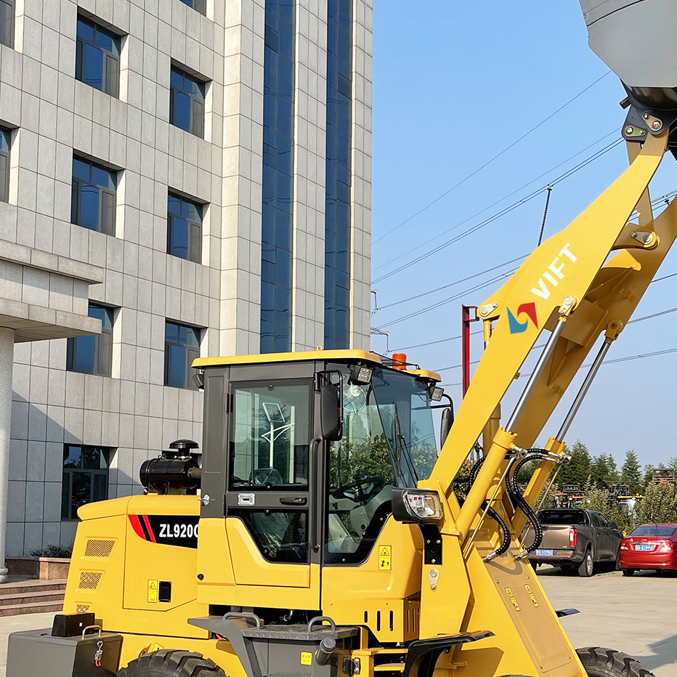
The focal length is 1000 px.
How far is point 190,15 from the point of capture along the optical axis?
3078cm

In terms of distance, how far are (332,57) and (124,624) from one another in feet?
106

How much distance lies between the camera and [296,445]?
251 inches

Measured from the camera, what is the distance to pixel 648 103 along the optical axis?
5985mm

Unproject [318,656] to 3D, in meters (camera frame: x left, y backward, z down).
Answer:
(0.12, -5.82, 1.88)

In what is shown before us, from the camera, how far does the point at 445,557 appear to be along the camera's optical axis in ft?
19.6

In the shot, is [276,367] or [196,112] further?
[196,112]

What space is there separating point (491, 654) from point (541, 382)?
1.77 metres

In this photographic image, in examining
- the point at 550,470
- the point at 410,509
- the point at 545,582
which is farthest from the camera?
the point at 545,582

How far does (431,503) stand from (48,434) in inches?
794

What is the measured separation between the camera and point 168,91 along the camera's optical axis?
29.5 m

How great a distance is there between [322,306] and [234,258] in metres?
5.20

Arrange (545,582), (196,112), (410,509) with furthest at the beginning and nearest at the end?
1. (196,112)
2. (545,582)
3. (410,509)

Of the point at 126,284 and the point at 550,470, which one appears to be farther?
the point at 126,284

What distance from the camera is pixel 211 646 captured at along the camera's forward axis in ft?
22.0

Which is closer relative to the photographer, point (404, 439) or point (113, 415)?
point (404, 439)

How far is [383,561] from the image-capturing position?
6.02m

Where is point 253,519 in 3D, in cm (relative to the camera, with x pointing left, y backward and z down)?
(56, -650, 118)

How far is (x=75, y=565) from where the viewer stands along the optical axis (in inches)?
300

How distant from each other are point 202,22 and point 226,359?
87.0ft

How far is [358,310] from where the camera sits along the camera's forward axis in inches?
1469

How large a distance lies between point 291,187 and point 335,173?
3266 millimetres

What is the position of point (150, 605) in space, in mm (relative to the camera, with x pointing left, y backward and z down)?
(1344, -7128, 1913)
